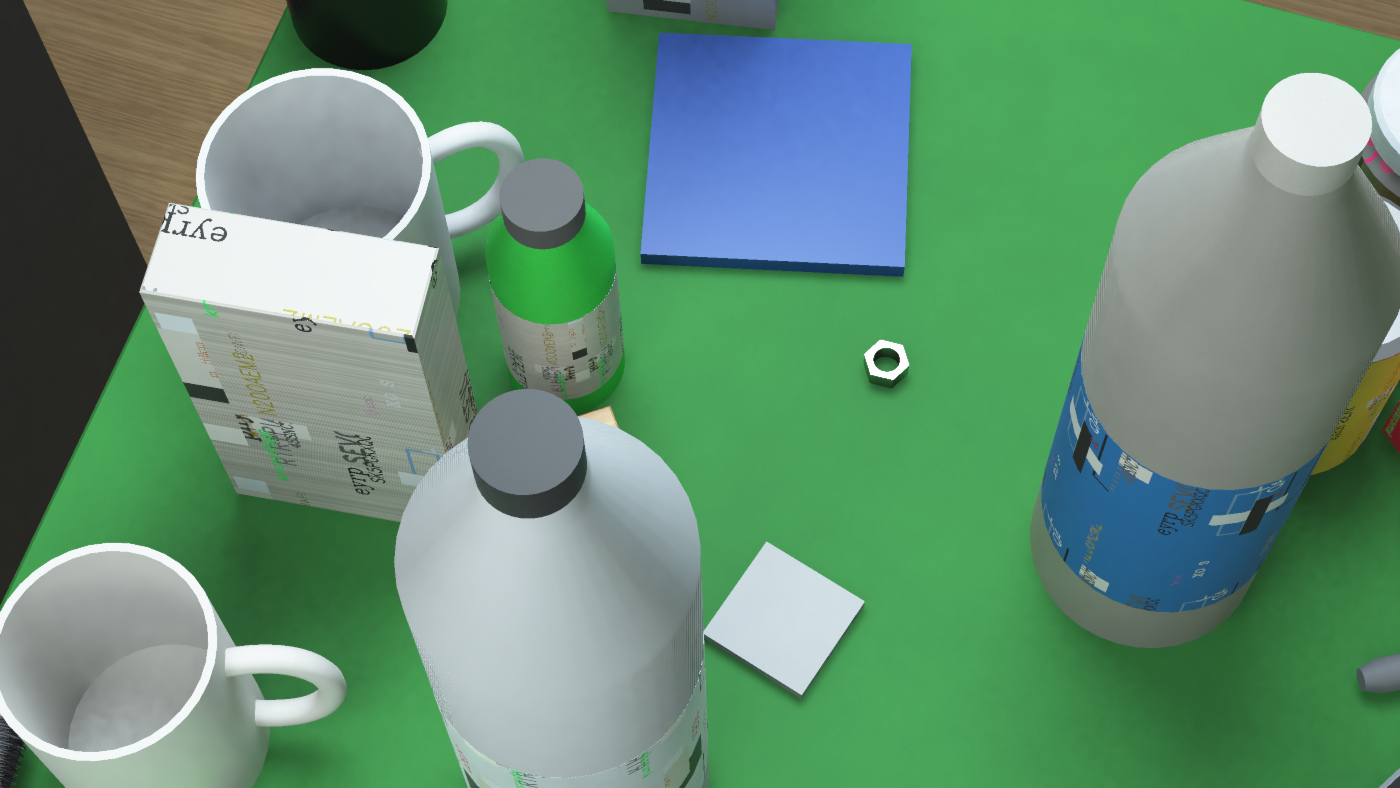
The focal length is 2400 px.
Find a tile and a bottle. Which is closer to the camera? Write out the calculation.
Tile: at (778, 155), depth: about 100.4 cm
Bottle: at (558, 603), depth: about 64.9 cm
Compare the depths: 64.9 < 100.4
Closer to the camera: bottle
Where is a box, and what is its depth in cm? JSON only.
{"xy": [312, 356], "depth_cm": 81.5}
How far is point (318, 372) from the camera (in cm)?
82.6
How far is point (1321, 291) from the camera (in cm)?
68.9
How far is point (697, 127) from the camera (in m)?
1.01
